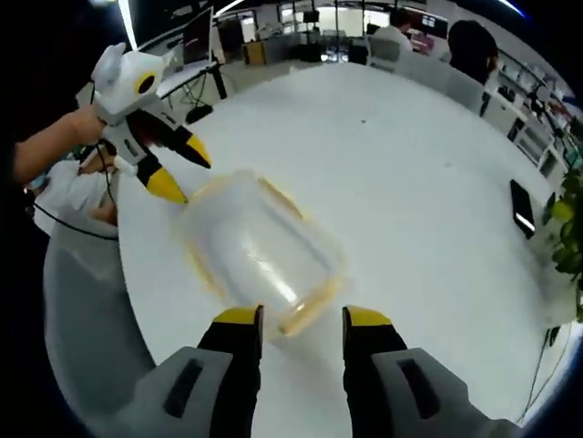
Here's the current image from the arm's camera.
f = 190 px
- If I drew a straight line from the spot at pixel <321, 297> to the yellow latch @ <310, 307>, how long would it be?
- 0.6 in
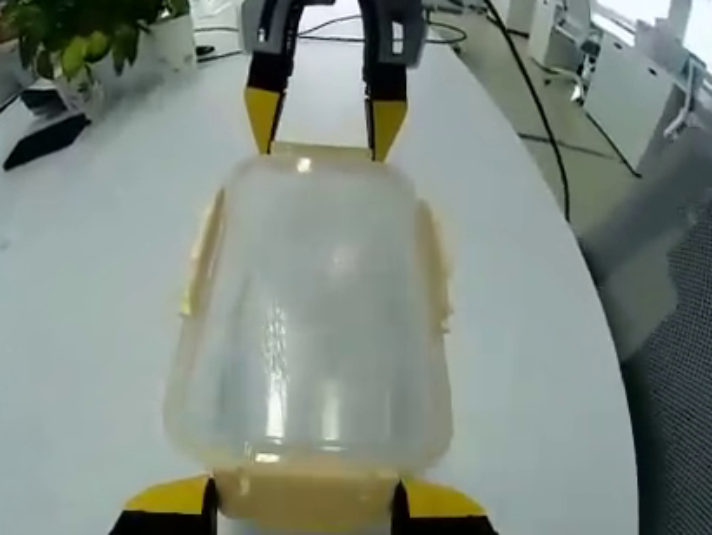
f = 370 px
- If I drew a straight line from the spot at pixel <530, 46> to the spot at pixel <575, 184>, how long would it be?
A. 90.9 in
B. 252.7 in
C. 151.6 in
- A
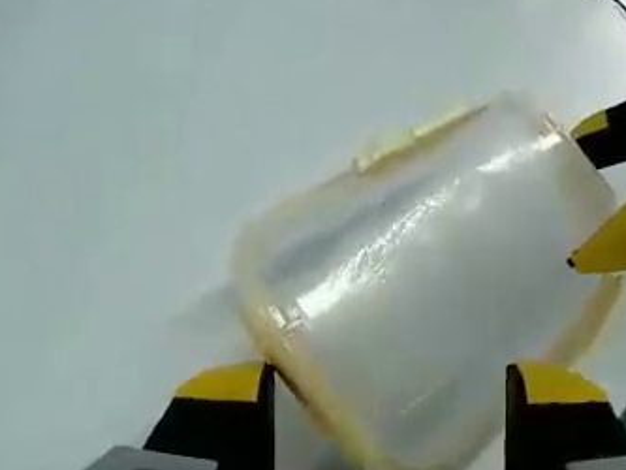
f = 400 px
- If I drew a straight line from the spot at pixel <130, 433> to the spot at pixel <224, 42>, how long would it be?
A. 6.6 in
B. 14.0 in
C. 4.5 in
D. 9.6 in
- D
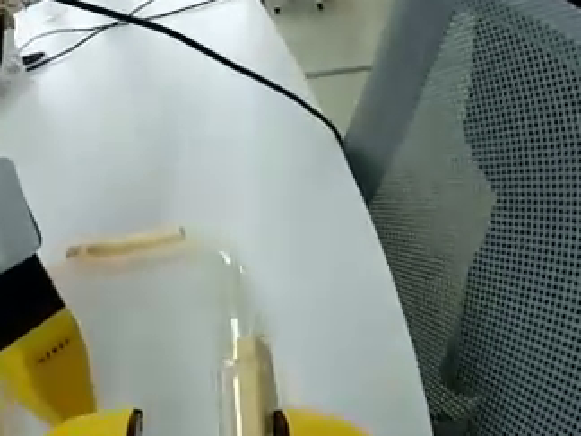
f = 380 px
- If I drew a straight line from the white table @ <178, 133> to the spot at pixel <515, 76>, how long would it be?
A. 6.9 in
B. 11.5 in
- B
